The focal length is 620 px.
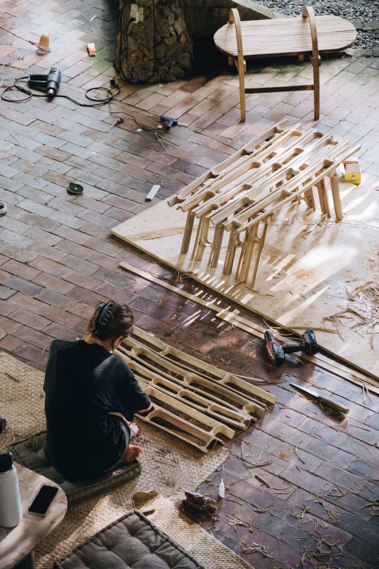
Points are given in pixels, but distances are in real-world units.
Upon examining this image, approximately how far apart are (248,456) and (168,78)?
190 inches

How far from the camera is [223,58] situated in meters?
7.25

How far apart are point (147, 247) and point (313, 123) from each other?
8.20 feet

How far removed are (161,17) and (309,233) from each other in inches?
125

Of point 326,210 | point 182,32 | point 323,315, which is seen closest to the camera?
point 323,315

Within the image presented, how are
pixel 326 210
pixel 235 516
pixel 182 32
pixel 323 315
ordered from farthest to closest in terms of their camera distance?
pixel 182 32, pixel 326 210, pixel 323 315, pixel 235 516

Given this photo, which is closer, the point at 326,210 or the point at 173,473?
the point at 173,473

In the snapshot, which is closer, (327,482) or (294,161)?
(327,482)

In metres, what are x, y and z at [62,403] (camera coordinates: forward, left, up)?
(2.88, 0.59, -0.55)

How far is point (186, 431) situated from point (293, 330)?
1125 mm

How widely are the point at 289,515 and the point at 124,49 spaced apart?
5.44 meters

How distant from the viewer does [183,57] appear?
7004 mm

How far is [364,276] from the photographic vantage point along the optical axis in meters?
4.68

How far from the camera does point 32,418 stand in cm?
365

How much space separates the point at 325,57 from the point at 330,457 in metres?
5.33

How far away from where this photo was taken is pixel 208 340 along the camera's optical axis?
167 inches

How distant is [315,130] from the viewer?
202 inches

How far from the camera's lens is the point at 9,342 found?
13.6ft

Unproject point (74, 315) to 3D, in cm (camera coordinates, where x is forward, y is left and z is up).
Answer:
(437, 82, -22)

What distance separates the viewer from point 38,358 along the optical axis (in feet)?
13.3

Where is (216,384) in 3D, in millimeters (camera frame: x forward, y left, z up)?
(3865, -168, -625)

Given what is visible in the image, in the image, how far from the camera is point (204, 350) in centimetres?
416

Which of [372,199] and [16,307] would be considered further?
[372,199]
